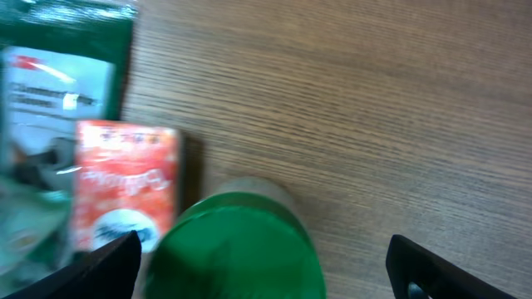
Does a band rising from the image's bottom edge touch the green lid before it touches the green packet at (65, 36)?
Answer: Yes
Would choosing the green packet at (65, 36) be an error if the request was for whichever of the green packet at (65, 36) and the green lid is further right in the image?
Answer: Yes
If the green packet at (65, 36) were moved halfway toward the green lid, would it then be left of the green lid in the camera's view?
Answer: Yes
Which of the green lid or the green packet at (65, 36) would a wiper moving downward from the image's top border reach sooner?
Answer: The green packet
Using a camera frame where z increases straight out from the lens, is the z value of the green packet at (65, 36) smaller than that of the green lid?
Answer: No
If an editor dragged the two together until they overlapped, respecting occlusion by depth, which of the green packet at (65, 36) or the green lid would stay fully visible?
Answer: The green lid
